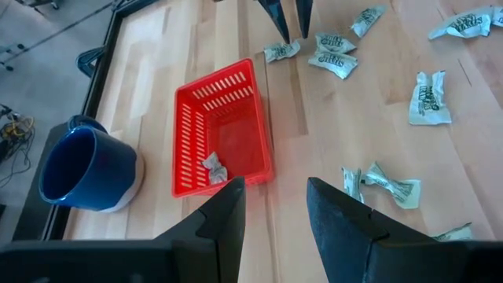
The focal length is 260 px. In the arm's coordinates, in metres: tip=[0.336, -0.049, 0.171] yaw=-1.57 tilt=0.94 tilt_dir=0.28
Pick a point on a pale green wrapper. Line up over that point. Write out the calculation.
Pale green wrapper: at (428, 111)
Where the gripper would land: (327, 247)
Offset right in the image ≈ 0.118 m
Offset up in the image ≈ 0.116 m
Image right, in the arm's axes = (cos(yaw), sin(yaw)) = (cos(-1.57), sin(-1.57)) = (0.001, -1.000)
Image up, in the arm's axes = (-sin(yaw), cos(yaw)) = (1.000, 0.001)
Move = offset right * image right + offset up * image up = 0.118 * (0.001, -1.000) + 0.116 * (1.000, 0.001) = (0.116, -0.118) m
Goal = tip + move = (0.336, -0.049) + (0.116, -0.118) = (0.452, -0.167) m
Distance to move = sqrt(0.116^2 + (-0.118)^2) = 0.165 m
Lined up already (within 0.02 m)? 0.165 >= 0.02, so no
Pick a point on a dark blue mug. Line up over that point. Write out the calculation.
Dark blue mug: at (91, 177)
Where the gripper would land: (327, 247)
Offset right in the image ≈ -0.256 m
Offset up in the image ≈ 0.083 m
Image right, in the arm's axes = (cos(yaw), sin(yaw)) = (cos(-1.57), sin(-1.57)) = (0.001, -1.000)
Image up, in the arm's axes = (-sin(yaw), cos(yaw)) = (1.000, 0.001)
Move = offset right * image right + offset up * image up = -0.256 * (0.001, -1.000) + 0.083 * (1.000, 0.001) = (0.083, 0.256) m
Goal = tip + move = (0.336, -0.049) + (0.083, 0.256) = (0.419, 0.207) m
Distance to move = sqrt(0.083^2 + 0.256^2) = 0.269 m
Lined up already (within 0.02 m)? 0.269 >= 0.02, so no
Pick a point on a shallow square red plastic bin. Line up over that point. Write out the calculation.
Shallow square red plastic bin: at (218, 113)
Where the gripper would land: (327, 247)
Offset right in the image ≈ -0.123 m
Offset up in the image ≈ 0.184 m
Image right, in the arm's axes = (cos(yaw), sin(yaw)) = (cos(-1.57), sin(-1.57)) = (0.001, -1.000)
Image up, in the arm's axes = (-sin(yaw), cos(yaw)) = (1.000, 0.001)
Move = offset right * image right + offset up * image up = -0.123 * (0.001, -1.000) + 0.184 * (1.000, 0.001) = (0.184, 0.123) m
Goal = tip + move = (0.336, -0.049) + (0.184, 0.123) = (0.520, 0.074) m
Distance to move = sqrt(0.184^2 + 0.123^2) = 0.221 m
Lined up already (within 0.02 m)? 0.221 >= 0.02, so no
